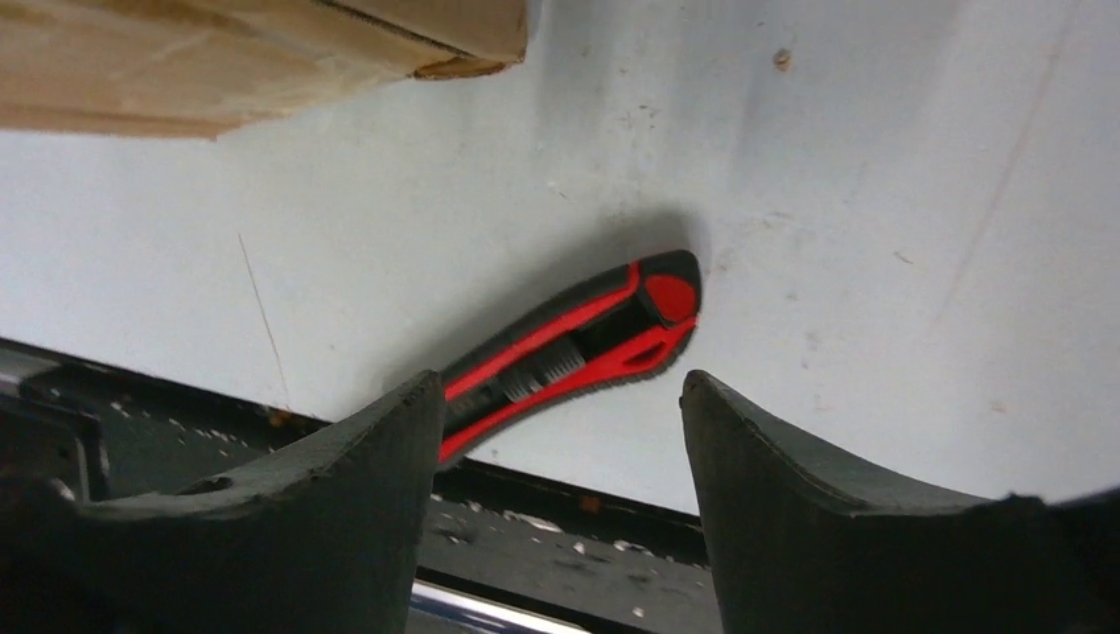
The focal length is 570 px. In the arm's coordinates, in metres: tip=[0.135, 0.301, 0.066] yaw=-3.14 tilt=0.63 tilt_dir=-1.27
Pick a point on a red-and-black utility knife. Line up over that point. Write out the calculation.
Red-and-black utility knife: at (600, 337)
Going straight down, the gripper lands at: (591, 332)
Gap right in the picture ≈ 0.003 m
Gap up in the picture ≈ -0.002 m
Picture right, in the arm's axes = (cos(yaw), sin(yaw)) = (cos(-3.14), sin(-3.14)) = (-1.000, -0.002)
Picture up, in the arm's axes = (-sin(yaw), cos(yaw)) = (0.002, -1.000)
Move = gap right * picture right + gap up * picture up = 0.003 * (-1.000, -0.002) + (-0.002) * (0.002, -1.000) = (-0.003, 0.002) m
New position = tip + move = (0.135, 0.301) + (-0.003, 0.002) = (0.132, 0.303) m
Distance to move = sqrt((-0.003)^2 + 0.002^2) = 0.004 m
Lined up to begin with (within 0.02 m)? 0.004 < 0.02, so yes
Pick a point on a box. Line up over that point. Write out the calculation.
Box: at (118, 66)
Going straight down, the gripper lands at: (591, 332)
Gap right in the picture ≈ -0.093 m
Gap up in the picture ≈ 0.078 m
Picture right, in the arm's axes = (cos(yaw), sin(yaw)) = (cos(-3.14), sin(-3.14)) = (-1.000, -0.002)
Picture up, in the arm's axes = (-sin(yaw), cos(yaw)) = (0.002, -1.000)
Move = gap right * picture right + gap up * picture up = -0.093 * (-1.000, -0.002) + 0.078 * (0.002, -1.000) = (0.093, -0.078) m
New position = tip + move = (0.135, 0.301) + (0.093, -0.078) = (0.228, 0.223) m
Distance to move = sqrt(0.093^2 + (-0.078)^2) = 0.121 m
Lined up to begin with (within 0.02 m)? 0.121 >= 0.02, so no
